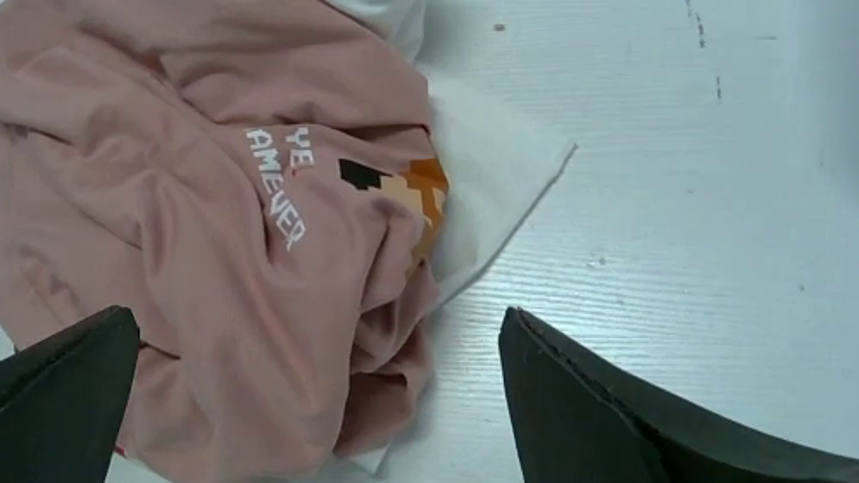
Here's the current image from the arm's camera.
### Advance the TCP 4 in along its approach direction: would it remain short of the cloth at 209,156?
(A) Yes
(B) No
(A) Yes

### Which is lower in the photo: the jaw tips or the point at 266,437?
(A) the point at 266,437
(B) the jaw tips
(A) the point at 266,437

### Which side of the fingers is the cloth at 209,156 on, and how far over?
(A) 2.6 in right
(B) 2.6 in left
(B) 2.6 in left

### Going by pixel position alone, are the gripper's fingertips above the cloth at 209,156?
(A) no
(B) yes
(A) no

